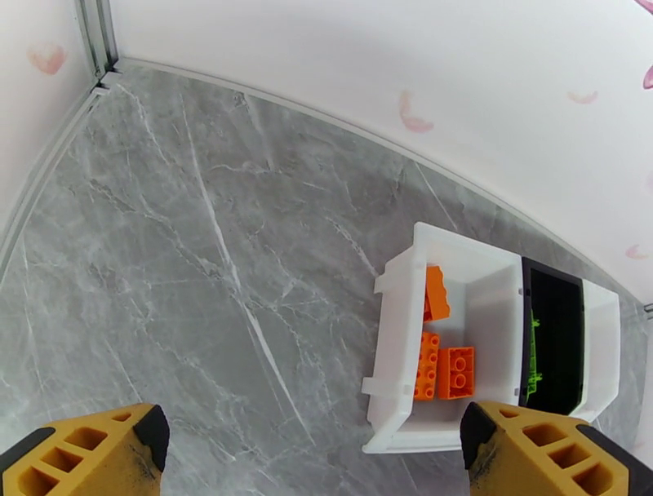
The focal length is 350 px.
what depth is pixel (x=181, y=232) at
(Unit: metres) 0.282
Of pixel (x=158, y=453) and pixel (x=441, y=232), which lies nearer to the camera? pixel (x=158, y=453)
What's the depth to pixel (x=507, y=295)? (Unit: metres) 0.274
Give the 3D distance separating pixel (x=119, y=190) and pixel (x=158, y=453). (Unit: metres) 0.269
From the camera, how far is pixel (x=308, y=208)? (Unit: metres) 0.320
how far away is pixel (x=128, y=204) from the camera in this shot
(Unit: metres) 0.275
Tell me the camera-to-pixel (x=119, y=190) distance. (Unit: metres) 0.276
